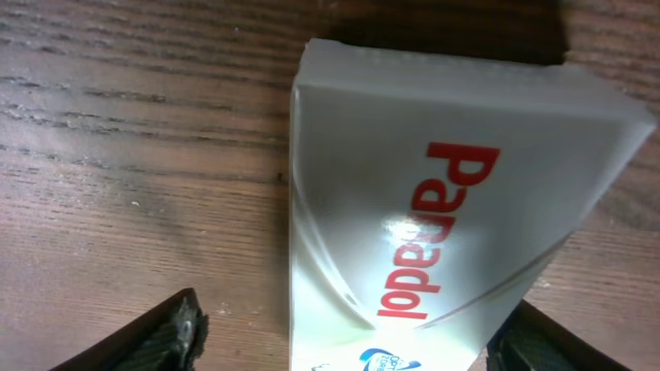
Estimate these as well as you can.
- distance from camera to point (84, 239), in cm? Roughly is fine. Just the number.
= 10
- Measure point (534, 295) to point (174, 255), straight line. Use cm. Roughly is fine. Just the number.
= 12
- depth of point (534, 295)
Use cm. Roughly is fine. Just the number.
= 11
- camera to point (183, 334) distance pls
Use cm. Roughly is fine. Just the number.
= 9
